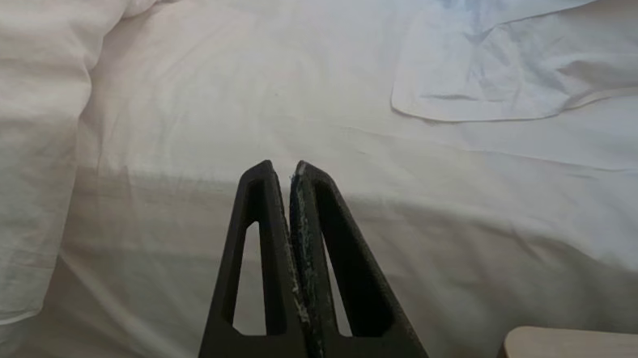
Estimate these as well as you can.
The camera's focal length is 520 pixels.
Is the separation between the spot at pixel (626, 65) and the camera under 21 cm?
No
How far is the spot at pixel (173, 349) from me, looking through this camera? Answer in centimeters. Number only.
43.4
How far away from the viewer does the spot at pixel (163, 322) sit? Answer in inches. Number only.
16.5
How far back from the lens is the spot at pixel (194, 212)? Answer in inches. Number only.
14.8
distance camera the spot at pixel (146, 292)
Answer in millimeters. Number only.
405
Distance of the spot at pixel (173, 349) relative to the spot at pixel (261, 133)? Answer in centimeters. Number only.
20.5
